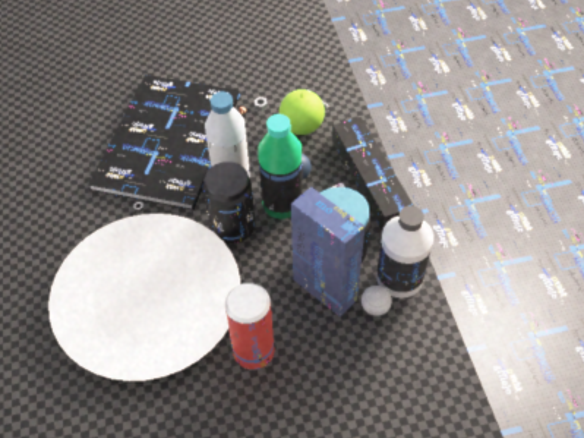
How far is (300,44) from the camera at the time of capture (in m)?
1.31

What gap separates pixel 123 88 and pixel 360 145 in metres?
0.43

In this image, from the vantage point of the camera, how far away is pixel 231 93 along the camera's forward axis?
48.06 inches

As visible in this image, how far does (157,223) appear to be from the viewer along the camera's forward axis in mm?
1063

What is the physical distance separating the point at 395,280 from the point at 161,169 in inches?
15.80

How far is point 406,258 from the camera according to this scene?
927 mm

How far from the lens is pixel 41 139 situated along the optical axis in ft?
3.89

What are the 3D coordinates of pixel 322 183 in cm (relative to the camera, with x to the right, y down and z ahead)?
(4.6, -5.3, 112.3)

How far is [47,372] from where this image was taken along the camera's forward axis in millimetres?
950

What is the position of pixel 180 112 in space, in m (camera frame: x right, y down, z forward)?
(-0.181, -0.173, 1.198)

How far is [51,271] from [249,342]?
0.34m

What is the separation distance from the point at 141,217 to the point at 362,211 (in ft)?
1.06

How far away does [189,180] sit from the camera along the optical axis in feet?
3.65

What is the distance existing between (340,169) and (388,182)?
0.310 ft

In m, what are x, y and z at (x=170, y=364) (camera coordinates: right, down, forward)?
(-0.154, 0.184, 0.935)

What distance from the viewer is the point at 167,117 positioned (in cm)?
119.1

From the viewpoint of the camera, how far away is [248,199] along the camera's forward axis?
39.27 inches
